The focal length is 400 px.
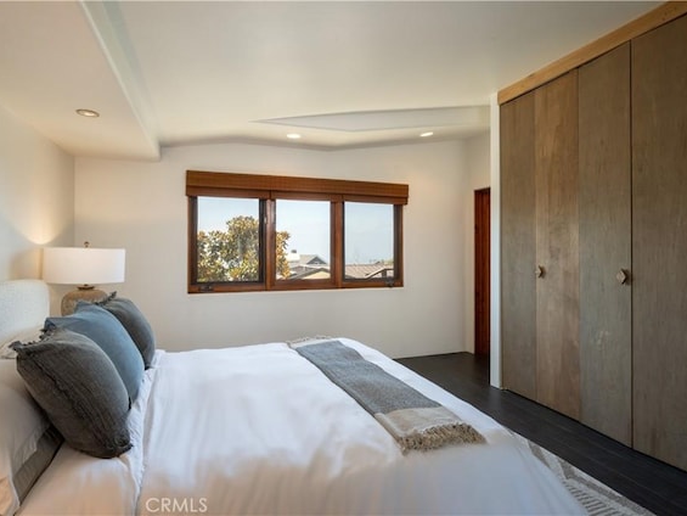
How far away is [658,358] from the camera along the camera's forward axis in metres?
2.26

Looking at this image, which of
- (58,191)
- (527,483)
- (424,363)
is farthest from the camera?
(424,363)

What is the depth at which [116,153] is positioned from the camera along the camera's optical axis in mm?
3421

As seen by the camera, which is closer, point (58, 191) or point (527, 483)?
point (527, 483)

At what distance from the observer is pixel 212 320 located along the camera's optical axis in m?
3.88

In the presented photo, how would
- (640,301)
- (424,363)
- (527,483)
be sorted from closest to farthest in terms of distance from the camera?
(527,483) → (640,301) → (424,363)

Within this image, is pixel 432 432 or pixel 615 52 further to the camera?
pixel 615 52

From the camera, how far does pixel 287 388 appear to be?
1.84m

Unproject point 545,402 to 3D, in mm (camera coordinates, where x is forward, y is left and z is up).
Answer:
(3030, -1534, -1094)

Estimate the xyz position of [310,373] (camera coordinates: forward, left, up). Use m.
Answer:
(2.08, 0.17, -0.60)

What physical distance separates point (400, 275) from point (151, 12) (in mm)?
3449

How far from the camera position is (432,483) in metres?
1.22

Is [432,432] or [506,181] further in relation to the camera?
[506,181]

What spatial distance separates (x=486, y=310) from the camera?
15.4ft

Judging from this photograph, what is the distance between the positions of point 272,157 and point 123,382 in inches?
117

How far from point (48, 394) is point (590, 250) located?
2.96 meters

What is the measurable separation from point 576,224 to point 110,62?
290 centimetres

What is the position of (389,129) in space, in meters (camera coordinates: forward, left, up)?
(3.77, -0.44, 1.21)

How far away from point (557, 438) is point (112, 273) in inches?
129

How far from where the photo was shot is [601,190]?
2.58 m

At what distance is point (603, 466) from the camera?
224 centimetres

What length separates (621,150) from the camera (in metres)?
2.44

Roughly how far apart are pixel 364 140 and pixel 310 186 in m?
0.72
